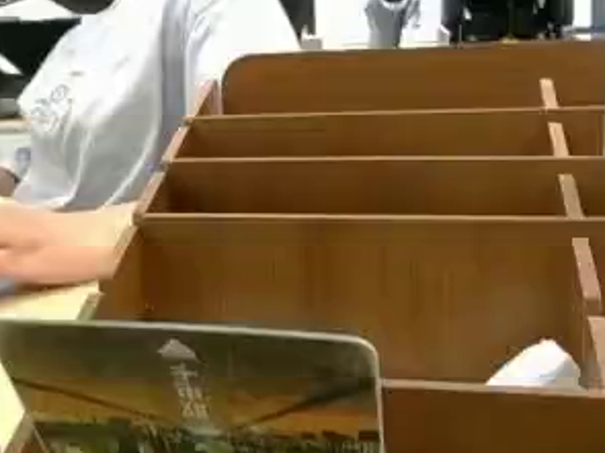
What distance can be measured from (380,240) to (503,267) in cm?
2.5

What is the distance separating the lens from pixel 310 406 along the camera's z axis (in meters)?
0.117

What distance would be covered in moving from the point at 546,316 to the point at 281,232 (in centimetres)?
5.7

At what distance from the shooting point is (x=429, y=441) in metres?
0.150

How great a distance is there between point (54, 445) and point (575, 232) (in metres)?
0.110

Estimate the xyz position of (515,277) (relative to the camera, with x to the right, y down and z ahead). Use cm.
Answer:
(4.3, 1.0, 18.9)

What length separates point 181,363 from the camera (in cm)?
11.5

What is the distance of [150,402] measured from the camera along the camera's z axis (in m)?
0.122

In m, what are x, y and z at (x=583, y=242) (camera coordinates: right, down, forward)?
(0.055, 0.003, 0.182)

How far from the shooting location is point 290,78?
0.256 m

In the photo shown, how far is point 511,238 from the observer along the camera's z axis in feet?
0.615

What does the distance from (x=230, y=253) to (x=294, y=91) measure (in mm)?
76

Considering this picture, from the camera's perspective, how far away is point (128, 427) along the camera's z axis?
0.126m

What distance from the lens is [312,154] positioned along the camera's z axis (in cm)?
23.5

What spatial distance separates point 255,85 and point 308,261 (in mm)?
81

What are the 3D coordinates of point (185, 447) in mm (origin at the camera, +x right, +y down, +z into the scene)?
(-17, 32, 128)

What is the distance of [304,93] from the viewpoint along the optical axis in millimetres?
256
